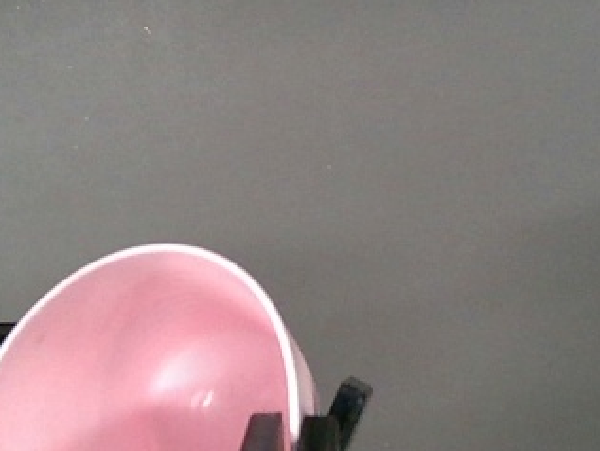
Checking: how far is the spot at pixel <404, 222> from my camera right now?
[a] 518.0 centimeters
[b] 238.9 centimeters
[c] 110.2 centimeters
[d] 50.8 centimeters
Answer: d
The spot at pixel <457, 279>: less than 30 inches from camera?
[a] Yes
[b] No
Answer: a
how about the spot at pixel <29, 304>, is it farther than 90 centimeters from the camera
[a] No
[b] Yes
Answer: a
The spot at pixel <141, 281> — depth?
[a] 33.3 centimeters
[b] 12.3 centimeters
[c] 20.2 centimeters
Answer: c
